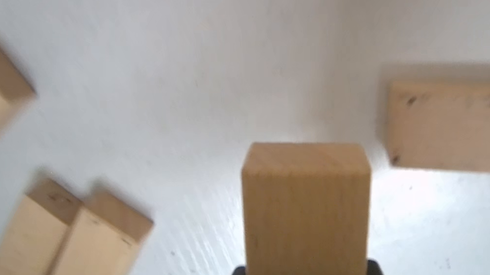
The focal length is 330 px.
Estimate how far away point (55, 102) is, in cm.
14.8
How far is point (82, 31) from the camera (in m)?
0.14
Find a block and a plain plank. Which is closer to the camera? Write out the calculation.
Block: pixel (465, 127), depth ~ 11.8 cm
Plain plank: pixel (305, 182), depth ~ 7.2 cm
Depths: 7.2 < 11.8
Closer to the camera: plain plank
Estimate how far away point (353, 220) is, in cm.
7.3
